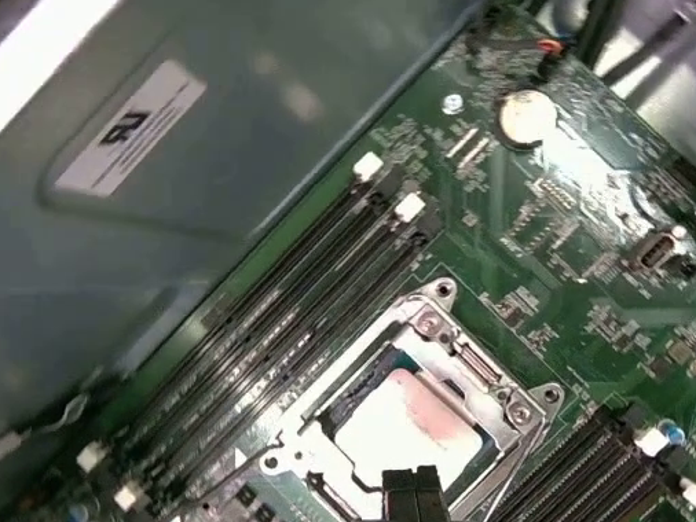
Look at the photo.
What's the range from the camera to the spot at pixel (x=307, y=293)? Use cm.
Answer:
The camera is 20.9 centimeters from the spot at pixel (x=307, y=293).
Is the spot at pixel (x=383, y=275) out past 9 centimeters from the camera?
Answer:
yes
How far into the scene is the spot at pixel (x=164, y=18), counting from the camera? Use cm.
Answer:
Roughly 8.6 centimeters from the viewpoint.
is the camera less than 30 centimeters away from the spot at pixel (x=468, y=61)
Answer:
yes
Distance of the spot at pixel (x=654, y=169) from the lens? Use cm.
Answer:
Depth: 19.4 centimeters.
